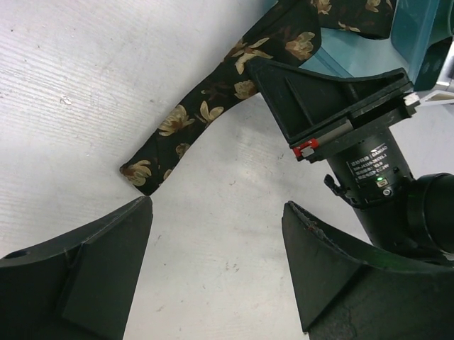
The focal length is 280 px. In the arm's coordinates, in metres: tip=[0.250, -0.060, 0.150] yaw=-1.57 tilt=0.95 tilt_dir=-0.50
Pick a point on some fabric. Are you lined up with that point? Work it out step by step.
Fabric: at (284, 37)
Going straight down, the gripper lands at: (145, 180)
Error right in the picture ~ 0.099 m
Error up in the picture ~ 0.124 m
Picture right, in the arm's axes = (cos(yaw), sin(yaw)) = (cos(-1.57), sin(-1.57)) = (0.001, -1.000)
Picture up, in the arm's axes = (-sin(yaw), cos(yaw)) = (1.000, 0.001)
Move = error right * picture right + error up * picture up = 0.099 * (0.001, -1.000) + 0.124 * (1.000, 0.001) = (0.124, -0.099) m
Goal = tip + move = (0.250, -0.060) + (0.124, -0.099) = (0.374, -0.159) m
Length of the move = sqrt(0.124**2 + (-0.099)**2) = 0.159 m
Lined up (within 0.02 m)? 0.159 >= 0.02, so no
